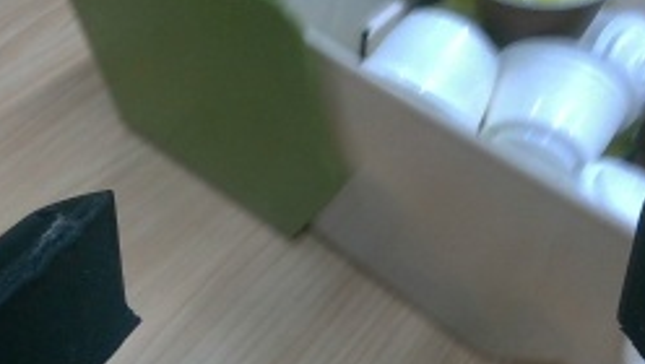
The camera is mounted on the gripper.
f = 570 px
Is it pixel (35, 196) or the green box at (183, 48) that's farther from the camera?
=> Pixel (35, 196)
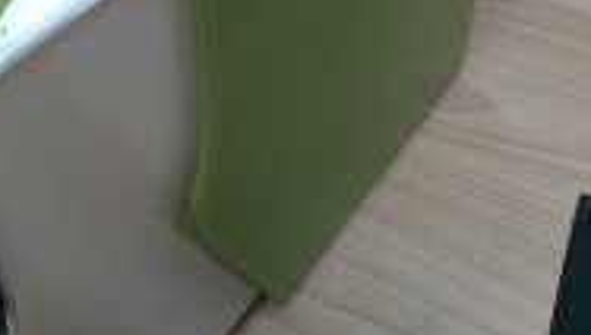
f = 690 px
Is it pixel (368, 169) or the drawer wall at (86, 232) that's farther from the camera?
=> Pixel (368, 169)
